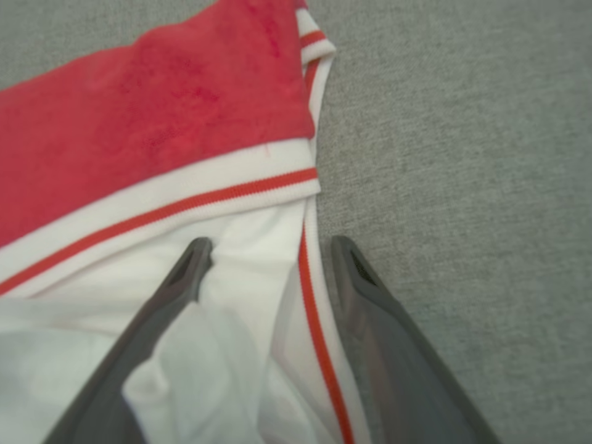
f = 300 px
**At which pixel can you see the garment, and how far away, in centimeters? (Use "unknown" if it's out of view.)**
column 111, row 136, 10.0 cm

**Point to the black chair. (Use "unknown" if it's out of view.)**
unknown

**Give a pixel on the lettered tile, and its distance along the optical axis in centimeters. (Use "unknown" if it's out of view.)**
unknown

